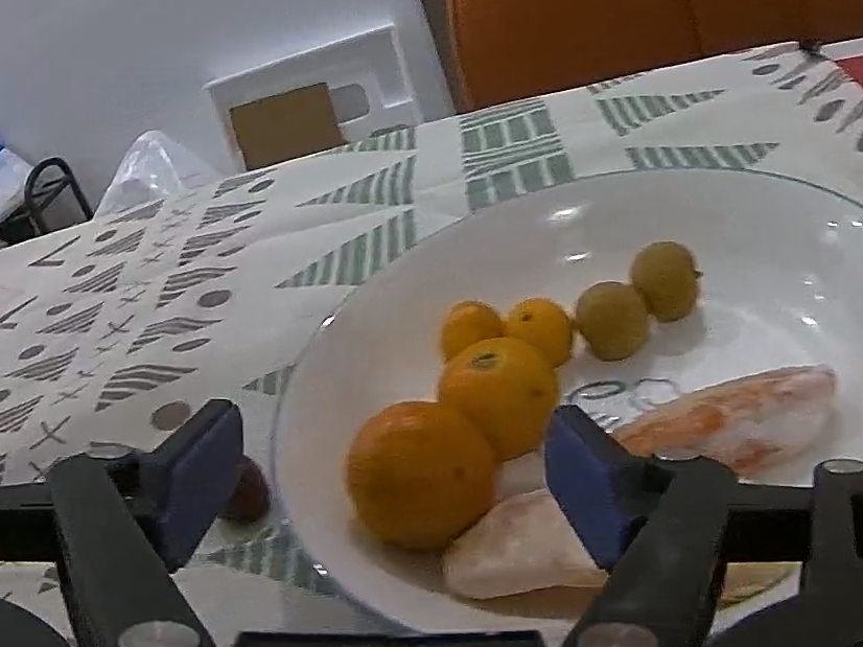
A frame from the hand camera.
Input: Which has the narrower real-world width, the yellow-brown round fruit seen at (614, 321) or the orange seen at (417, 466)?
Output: yellow-brown round fruit
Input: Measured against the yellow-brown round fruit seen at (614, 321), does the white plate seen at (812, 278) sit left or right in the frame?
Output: right
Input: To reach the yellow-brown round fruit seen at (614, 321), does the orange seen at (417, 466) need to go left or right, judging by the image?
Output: right
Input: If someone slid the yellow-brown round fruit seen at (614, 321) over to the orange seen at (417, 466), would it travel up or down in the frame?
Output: down
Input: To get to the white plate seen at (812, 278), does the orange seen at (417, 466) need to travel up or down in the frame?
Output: up
